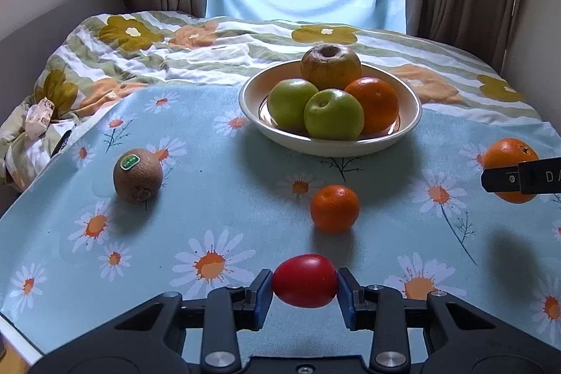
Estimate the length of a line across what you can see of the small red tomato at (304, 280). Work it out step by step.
Real size ~ 2.6 cm
Endpoints: (304, 254), (304, 307)
Size in the image = 307 - 254 = 53 px
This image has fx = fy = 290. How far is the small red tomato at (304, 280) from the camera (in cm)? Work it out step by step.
Depth = focal length * real size / size in the image = 290 * 2.6 / 53 = 14.2 cm
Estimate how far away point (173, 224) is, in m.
0.223
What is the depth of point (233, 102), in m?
0.342
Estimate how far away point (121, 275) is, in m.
0.190
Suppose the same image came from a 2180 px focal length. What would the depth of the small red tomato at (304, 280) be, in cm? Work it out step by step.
Depth = focal length * real size / size in the image = 2180 * 2.6 / 53 = 106.9 cm
